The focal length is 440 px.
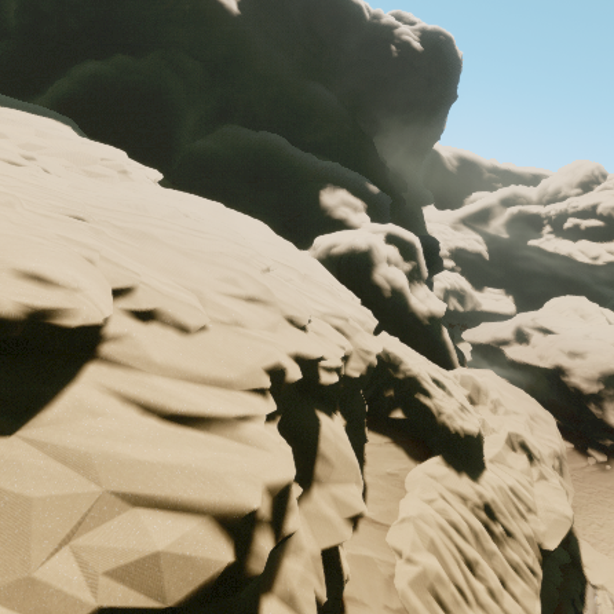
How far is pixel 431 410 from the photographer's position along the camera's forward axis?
15.6 metres

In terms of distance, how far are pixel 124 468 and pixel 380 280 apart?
18159 mm

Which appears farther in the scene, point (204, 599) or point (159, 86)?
point (159, 86)

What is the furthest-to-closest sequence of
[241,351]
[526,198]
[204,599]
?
1. [526,198]
2. [241,351]
3. [204,599]

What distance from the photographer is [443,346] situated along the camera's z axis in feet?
83.4

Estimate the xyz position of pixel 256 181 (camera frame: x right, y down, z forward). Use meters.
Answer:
(-3.42, -8.92, 33.03)

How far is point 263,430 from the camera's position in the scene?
23.6ft

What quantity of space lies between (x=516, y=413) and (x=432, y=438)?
7.12m

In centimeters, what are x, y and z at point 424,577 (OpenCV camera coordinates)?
(311, 714, 1084)

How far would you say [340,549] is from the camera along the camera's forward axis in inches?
380

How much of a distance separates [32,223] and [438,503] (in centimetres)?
1245

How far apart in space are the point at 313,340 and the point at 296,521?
4674 mm

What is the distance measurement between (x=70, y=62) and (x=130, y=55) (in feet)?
14.1

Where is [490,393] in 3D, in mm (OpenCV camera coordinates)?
(8698, 4085, 19715)

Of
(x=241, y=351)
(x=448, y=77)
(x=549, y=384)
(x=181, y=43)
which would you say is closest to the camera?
(x=241, y=351)

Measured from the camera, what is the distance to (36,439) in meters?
5.50

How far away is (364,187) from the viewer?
33469mm

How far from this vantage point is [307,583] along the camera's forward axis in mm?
7552

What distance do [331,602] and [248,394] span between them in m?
4.62

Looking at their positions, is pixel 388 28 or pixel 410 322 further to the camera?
pixel 388 28

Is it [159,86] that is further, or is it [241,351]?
[159,86]

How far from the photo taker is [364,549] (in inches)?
424

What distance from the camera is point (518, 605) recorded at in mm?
11800
